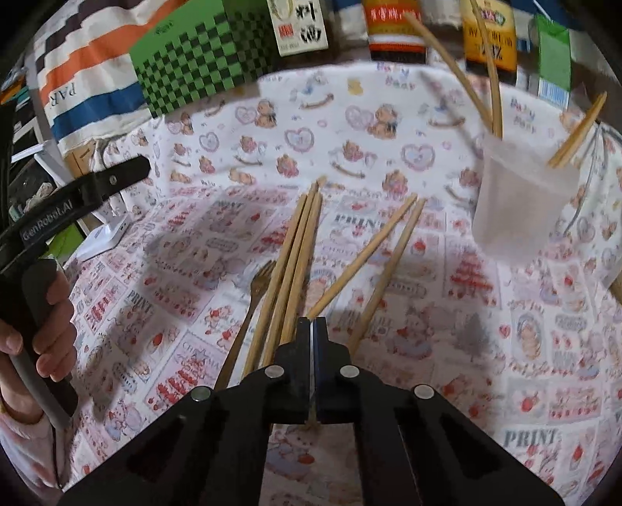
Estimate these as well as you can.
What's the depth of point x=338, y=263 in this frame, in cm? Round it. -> 19 centimetres
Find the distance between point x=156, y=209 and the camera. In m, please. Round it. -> 0.35 metres
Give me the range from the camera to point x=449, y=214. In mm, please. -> 219 millimetres
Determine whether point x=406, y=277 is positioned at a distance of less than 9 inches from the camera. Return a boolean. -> True
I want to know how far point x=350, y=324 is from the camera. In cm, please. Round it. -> 15 centimetres
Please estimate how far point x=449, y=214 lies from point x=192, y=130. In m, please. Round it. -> 0.35 metres
